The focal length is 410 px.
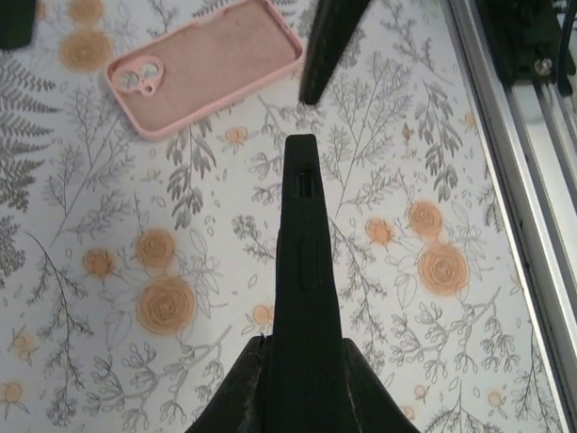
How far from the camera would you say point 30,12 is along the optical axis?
0.12 meters

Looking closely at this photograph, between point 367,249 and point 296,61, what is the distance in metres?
0.16

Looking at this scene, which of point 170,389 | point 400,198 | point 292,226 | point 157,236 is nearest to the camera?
point 292,226

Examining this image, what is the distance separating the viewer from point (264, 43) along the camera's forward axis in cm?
34.2

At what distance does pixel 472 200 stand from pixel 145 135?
258 mm

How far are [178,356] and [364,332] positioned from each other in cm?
12.8

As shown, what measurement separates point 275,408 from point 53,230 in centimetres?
27.7

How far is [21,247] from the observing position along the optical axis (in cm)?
28.0

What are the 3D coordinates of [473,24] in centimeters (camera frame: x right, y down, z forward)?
(17.2, -17.8, 37.1)

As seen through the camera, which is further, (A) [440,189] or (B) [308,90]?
(A) [440,189]

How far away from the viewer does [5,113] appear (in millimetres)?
305

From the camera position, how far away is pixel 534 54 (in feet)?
1.17

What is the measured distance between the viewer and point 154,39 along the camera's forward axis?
1.079ft

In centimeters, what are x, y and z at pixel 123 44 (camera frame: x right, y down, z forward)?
(-13.5, -14.0, 33.2)

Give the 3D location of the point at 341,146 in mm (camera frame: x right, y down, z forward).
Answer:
(42, -56, 326)

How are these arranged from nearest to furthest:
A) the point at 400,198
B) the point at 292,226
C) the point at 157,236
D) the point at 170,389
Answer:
the point at 292,226 → the point at 170,389 → the point at 157,236 → the point at 400,198

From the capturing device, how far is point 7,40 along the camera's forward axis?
11.2 cm

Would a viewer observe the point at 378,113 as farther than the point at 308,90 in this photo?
Yes

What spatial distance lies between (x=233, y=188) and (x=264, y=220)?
33 mm

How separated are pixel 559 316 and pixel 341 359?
1.010 ft

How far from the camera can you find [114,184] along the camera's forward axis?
29.8cm

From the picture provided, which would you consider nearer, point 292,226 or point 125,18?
point 292,226

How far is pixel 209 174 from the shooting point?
30.8 cm
